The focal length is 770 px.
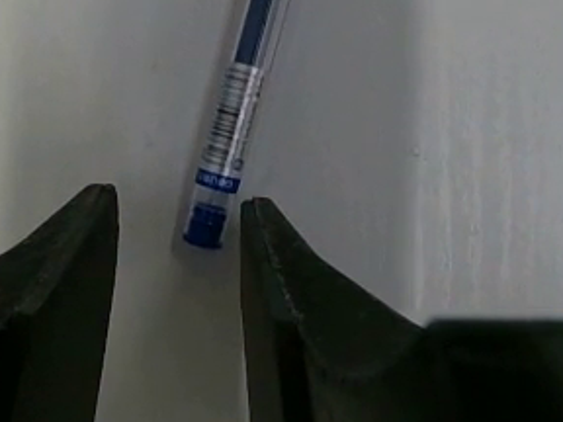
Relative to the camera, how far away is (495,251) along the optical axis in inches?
6.34

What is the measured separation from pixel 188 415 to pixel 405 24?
0.301ft

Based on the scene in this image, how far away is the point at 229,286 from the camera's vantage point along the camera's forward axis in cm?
16.0

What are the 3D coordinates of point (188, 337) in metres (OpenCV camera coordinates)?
(-0.019, 0.026, 0.161)

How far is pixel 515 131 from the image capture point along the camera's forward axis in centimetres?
15.8

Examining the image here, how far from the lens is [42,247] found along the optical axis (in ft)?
0.362

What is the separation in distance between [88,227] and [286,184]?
0.049 m

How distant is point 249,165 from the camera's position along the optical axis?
0.157 metres

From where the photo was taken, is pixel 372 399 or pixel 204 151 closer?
pixel 372 399

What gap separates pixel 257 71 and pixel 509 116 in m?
0.051

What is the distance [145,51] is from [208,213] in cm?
3.6

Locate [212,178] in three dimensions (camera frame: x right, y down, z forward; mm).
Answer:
(-14, -7, 153)

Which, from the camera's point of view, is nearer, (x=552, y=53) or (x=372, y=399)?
(x=372, y=399)

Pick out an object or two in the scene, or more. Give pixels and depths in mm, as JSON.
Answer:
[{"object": "blue pen", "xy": [264, 4], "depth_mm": 152}]

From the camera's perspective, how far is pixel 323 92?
15.6cm

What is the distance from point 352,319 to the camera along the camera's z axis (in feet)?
0.293

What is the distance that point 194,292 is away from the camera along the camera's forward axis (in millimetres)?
160

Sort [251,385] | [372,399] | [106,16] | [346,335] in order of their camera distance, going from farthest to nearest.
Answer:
[106,16] > [251,385] > [346,335] > [372,399]
